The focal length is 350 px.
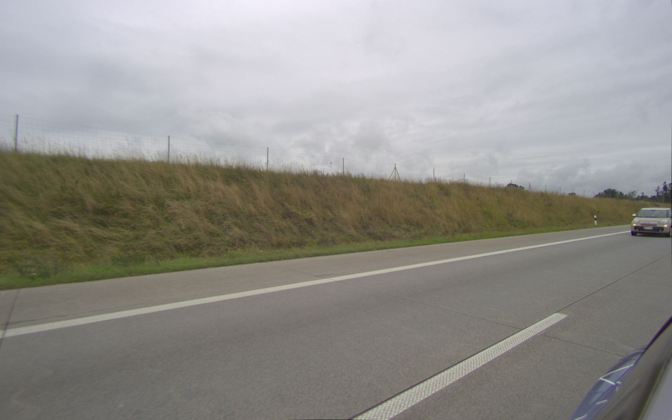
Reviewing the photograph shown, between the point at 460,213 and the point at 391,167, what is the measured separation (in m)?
5.85

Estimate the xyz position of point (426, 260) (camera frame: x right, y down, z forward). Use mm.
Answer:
(2633, 1467, 9628)

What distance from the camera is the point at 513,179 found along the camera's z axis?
38213 millimetres

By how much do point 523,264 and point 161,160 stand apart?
14510mm

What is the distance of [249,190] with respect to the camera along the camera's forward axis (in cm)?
1624

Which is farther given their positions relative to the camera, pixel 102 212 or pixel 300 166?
pixel 300 166

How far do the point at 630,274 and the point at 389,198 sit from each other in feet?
47.4

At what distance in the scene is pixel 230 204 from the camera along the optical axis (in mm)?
14684

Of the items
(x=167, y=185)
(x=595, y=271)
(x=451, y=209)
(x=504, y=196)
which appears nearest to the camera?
(x=595, y=271)

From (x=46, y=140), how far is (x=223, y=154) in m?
6.80

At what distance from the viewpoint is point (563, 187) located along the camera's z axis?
47702mm

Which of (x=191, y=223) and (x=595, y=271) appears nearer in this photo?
(x=595, y=271)

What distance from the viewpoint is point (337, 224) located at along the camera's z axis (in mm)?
17182

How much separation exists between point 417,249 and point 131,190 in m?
10.7

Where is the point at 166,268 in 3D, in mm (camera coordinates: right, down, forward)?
(-3813, 1403, 8027)

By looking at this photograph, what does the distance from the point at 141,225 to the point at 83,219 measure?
164 centimetres

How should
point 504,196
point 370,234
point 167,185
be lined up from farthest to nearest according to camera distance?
point 504,196 → point 370,234 → point 167,185

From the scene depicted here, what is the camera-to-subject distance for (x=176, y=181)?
1465cm

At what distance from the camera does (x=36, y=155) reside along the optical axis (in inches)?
502

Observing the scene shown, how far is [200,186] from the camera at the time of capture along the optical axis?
1482 centimetres

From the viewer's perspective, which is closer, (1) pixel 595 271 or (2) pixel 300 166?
(1) pixel 595 271

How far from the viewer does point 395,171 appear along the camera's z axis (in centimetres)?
2497

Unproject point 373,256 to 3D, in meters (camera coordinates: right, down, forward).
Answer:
(1.27, 1.45, 10.44)
